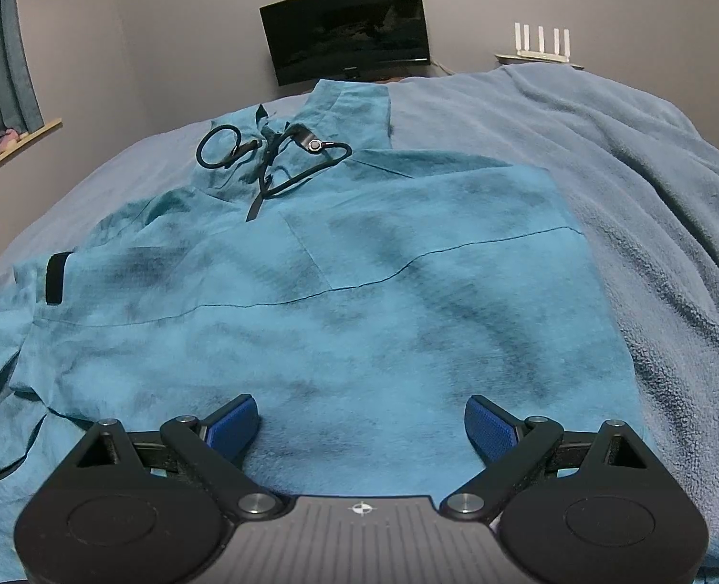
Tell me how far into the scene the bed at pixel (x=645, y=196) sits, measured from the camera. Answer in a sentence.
The bed at pixel (x=645, y=196) appears at a camera distance of 26.7 cm.
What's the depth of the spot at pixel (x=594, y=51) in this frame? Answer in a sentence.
In camera coordinates, the spot at pixel (x=594, y=51) has a depth of 109.3 cm.
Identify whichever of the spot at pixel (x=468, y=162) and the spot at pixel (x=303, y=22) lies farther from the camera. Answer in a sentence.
Comparing how far the spot at pixel (x=468, y=162) and the spot at pixel (x=303, y=22) are from the camera, the farther is the spot at pixel (x=303, y=22).
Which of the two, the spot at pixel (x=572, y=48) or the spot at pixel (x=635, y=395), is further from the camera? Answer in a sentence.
Of the spot at pixel (x=572, y=48) and the spot at pixel (x=635, y=395), the camera is farther from the spot at pixel (x=572, y=48).
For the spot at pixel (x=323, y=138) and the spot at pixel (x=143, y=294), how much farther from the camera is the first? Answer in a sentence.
In this image, the spot at pixel (x=323, y=138) is behind the spot at pixel (x=143, y=294) by roughly 11.7 cm.
